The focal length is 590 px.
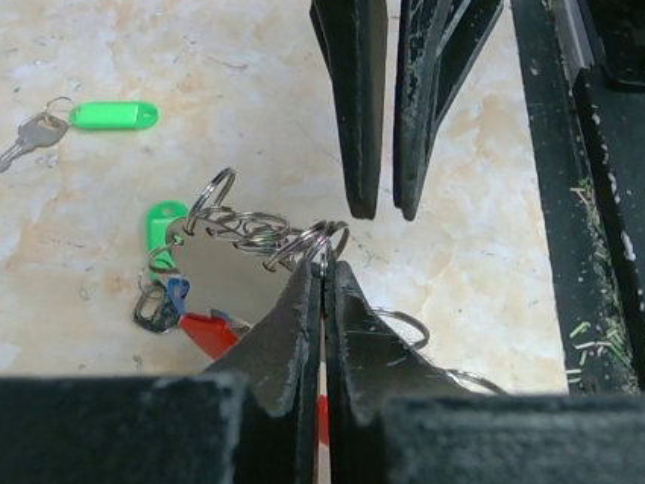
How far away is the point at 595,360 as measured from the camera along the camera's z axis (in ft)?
0.95

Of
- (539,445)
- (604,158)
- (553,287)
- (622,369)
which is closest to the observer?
(539,445)

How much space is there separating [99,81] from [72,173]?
0.239 feet

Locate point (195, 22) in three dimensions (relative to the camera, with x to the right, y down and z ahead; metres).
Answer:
(-0.086, -0.148, 0.388)

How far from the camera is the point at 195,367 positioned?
25.6cm

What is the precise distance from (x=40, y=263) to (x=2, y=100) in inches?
4.70

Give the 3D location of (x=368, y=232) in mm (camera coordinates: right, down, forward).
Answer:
(23, -5, 303)

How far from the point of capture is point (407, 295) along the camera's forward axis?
28.5 centimetres

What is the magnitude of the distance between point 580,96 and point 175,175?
10.49 inches

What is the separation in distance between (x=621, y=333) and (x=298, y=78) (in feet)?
0.76

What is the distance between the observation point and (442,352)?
0.883 ft

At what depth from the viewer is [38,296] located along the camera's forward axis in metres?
0.27

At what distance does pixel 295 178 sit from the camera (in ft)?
1.05

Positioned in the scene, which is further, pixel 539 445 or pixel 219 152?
pixel 219 152

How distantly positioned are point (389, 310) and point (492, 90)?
0.18 meters

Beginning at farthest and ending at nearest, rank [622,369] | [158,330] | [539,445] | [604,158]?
[604,158]
[622,369]
[158,330]
[539,445]

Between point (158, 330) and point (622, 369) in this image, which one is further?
point (622, 369)

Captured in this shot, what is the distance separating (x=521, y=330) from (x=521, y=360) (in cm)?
1.5

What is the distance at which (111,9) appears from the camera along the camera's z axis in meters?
0.39

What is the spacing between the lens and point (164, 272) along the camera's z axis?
277 millimetres

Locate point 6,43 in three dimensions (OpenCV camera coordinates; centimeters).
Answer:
(-19.9, -12.5, 36.3)

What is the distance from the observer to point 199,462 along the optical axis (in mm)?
32

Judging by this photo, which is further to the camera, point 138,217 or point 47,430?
point 138,217
